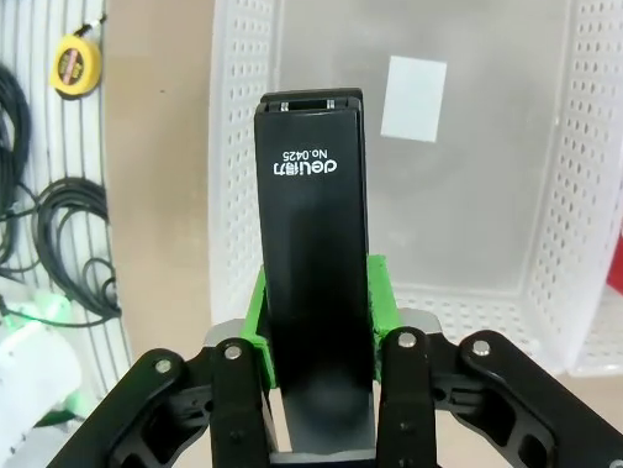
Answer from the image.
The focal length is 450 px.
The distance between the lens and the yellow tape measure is 37.6 cm.
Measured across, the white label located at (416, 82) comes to 3.5 cm.
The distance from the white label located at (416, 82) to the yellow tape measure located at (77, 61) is 35.0 cm.
